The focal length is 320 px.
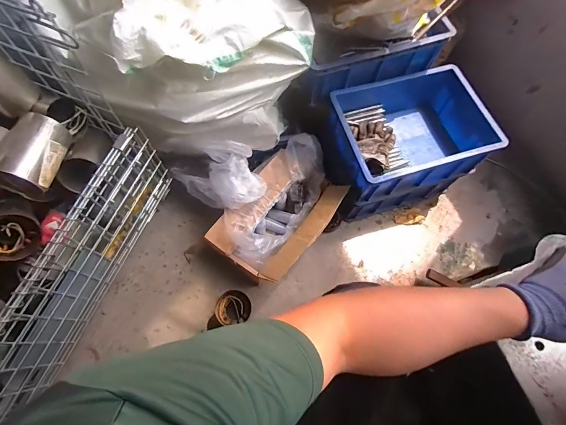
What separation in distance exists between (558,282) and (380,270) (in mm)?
576

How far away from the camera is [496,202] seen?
3.556 feet

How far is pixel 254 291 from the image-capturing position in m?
0.922

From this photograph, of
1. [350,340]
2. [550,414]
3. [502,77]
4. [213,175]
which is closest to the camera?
[350,340]

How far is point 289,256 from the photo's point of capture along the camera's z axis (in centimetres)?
82.0

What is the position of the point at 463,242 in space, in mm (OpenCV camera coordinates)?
(581, 95, 1030)

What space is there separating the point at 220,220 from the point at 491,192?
923 millimetres

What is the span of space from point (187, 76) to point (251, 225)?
0.403 metres

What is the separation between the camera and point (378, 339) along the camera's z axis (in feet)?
1.255

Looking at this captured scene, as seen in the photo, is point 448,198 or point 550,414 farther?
point 448,198

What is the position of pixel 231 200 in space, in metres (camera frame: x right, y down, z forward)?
(-0.139, -0.031, 0.854)

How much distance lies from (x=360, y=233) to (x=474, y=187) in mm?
438

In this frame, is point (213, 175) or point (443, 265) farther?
point (443, 265)

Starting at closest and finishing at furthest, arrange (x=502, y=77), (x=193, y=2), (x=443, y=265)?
(x=193, y=2) < (x=443, y=265) < (x=502, y=77)

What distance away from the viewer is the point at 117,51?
20.45 inches

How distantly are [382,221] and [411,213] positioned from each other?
0.320 feet

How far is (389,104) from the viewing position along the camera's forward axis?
3.336 ft

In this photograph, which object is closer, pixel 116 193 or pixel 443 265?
pixel 116 193

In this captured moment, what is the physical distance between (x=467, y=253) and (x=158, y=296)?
3.149 feet

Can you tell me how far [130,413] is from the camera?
0.614 ft

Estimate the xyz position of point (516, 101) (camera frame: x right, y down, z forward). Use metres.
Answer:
(0.812, -0.388, 1.117)

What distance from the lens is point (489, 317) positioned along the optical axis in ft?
1.292

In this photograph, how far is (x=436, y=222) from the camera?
3.450ft
